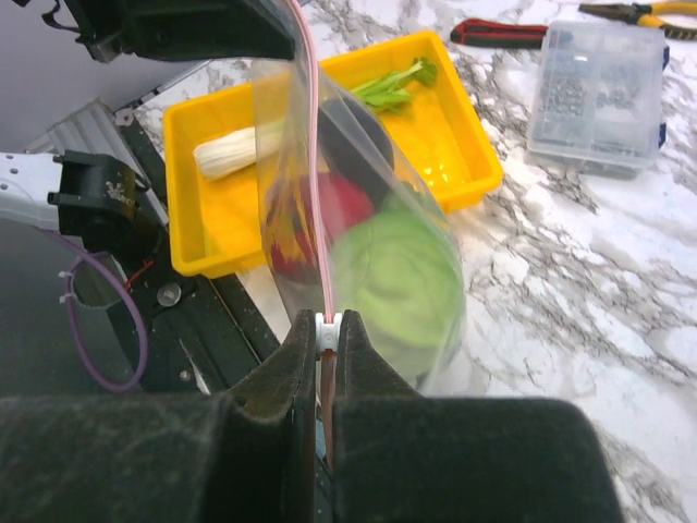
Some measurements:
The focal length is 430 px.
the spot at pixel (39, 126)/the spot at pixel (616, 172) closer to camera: The spot at pixel (616, 172).
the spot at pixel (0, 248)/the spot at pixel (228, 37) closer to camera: The spot at pixel (228, 37).
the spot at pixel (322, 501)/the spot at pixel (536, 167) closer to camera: The spot at pixel (322, 501).
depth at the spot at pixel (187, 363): 19.0in.
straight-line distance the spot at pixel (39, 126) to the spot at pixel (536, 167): 28.5in.
